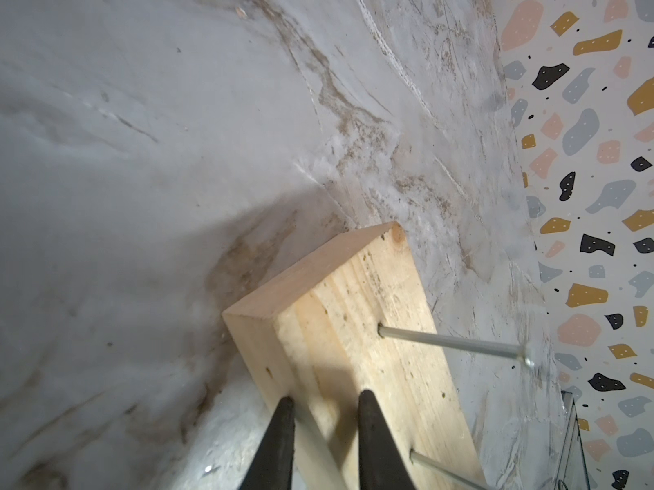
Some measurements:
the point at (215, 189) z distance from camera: 108 mm
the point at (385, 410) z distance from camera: 101 mm
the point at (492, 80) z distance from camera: 390 mm
